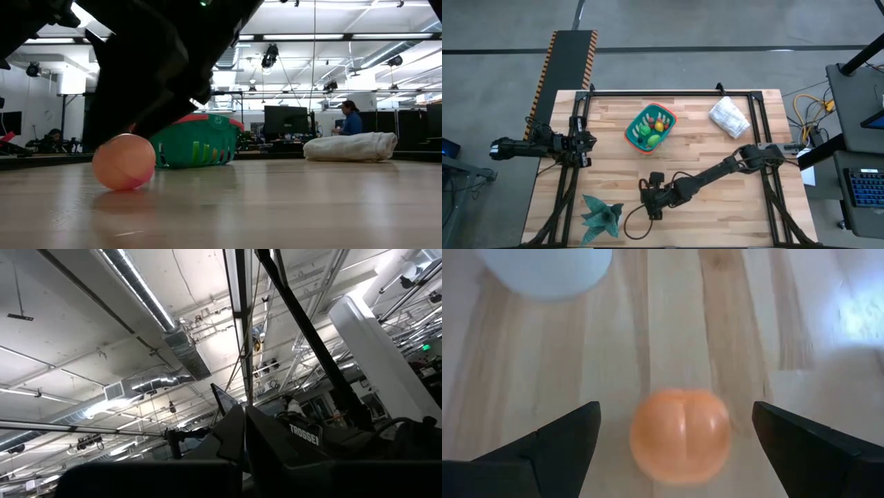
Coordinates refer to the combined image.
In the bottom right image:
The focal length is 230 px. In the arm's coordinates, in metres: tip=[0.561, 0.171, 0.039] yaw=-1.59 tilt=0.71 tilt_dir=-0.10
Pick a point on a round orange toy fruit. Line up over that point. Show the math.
Round orange toy fruit: at (679, 432)
Spot straight below the gripper: (684, 412)
Error right in the image: about -0.002 m
Error up in the image: about -0.010 m
Image right, in the arm's axes = (cos(yaw), sin(yaw)) = (cos(-1.59), sin(-1.59)) = (-0.019, -1.000)
Image up, in the arm's axes = (-sin(yaw), cos(yaw)) = (1.000, -0.019)
Move = error right * image right + error up * image up = -0.002 * (-0.019, -1.000) + (-0.010) * (1.000, -0.019) = (-0.010, 0.002) m
New position = tip + move = (0.561, 0.171) + (-0.010, 0.002) = (0.551, 0.173) m
Distance to move = sqrt((-0.010)^2 + 0.002^2) = 0.010 m
Lined up already (within 0.02 m)? 0.010 < 0.02, so yes
